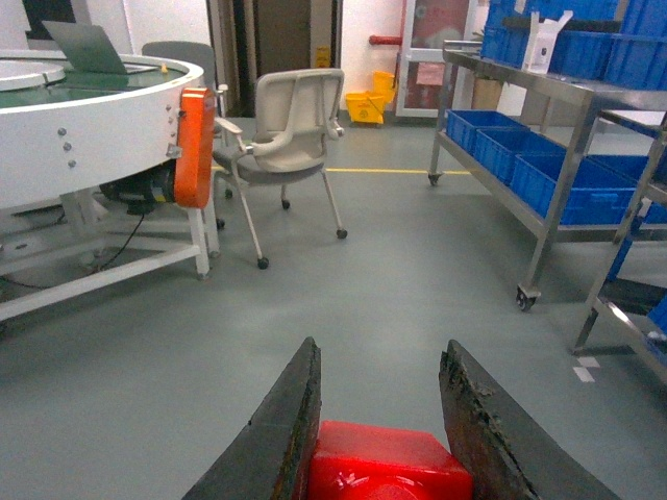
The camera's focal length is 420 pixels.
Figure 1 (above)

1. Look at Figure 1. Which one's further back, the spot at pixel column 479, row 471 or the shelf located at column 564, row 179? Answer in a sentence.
The shelf located at column 564, row 179, it's more distant.
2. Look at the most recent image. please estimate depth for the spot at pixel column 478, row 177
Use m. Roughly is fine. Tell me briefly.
Approximately 2.2 metres.
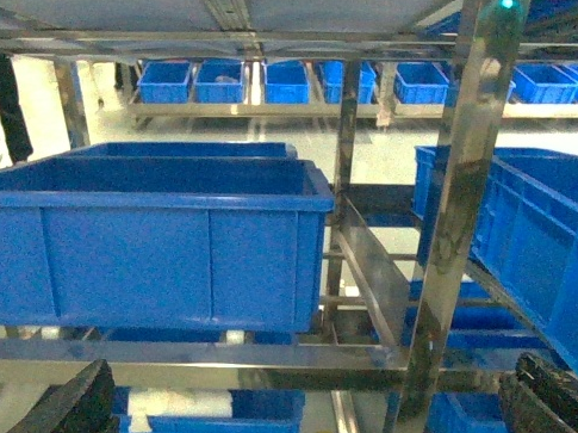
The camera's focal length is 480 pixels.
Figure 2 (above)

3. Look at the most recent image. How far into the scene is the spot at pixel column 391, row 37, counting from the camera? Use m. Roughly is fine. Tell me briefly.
Approximately 0.6 metres.
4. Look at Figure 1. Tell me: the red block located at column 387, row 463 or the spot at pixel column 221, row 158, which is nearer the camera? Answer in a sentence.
The red block located at column 387, row 463 is closest.
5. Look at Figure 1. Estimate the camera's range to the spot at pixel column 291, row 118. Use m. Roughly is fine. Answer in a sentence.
I'd estimate 1.8 metres.
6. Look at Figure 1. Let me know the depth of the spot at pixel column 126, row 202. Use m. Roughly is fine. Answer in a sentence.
The spot at pixel column 126, row 202 sits about 1.6 metres away.
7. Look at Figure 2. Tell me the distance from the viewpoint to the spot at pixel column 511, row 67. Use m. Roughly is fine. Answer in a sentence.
The spot at pixel column 511, row 67 sits about 0.4 metres away.
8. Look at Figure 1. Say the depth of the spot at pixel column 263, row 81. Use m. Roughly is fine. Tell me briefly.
Depth: 1.6 metres.
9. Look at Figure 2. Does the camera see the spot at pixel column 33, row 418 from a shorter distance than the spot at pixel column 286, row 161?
Yes.
